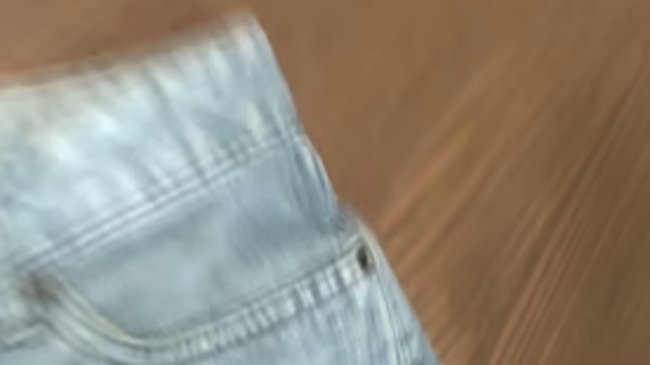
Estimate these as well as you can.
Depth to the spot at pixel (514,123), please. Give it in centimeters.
Approximately 37.8 cm.
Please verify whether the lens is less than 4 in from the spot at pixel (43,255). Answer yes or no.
No.
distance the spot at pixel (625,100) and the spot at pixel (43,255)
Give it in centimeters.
I get 33.2 cm.
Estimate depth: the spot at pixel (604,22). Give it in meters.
0.444 m.
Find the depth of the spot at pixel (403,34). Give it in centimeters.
The camera is 34.5 cm from the spot at pixel (403,34).
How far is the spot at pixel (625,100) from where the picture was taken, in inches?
Somewhere near 17.3 in.
